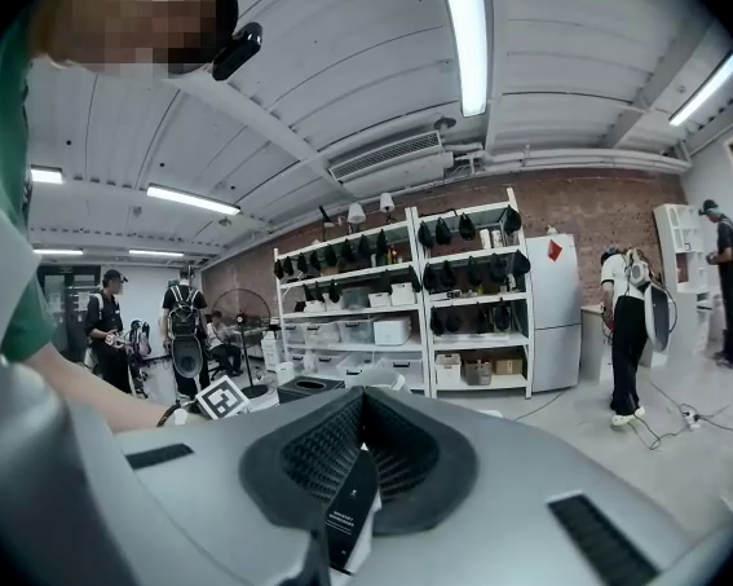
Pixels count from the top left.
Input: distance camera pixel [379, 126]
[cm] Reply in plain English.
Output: About 175 centimetres from the camera.
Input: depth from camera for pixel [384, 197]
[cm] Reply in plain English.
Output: 217 centimetres or so.
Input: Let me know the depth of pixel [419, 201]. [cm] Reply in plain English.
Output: Its depth is about 264 centimetres.
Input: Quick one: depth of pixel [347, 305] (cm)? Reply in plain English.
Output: I'd estimate 233 centimetres.
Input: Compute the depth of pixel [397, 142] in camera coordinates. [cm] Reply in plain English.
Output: Maybe 183 centimetres.
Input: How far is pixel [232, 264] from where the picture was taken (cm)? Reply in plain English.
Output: 461 centimetres from the camera.
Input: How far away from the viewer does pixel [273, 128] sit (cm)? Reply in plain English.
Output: I'd estimate 148 centimetres.
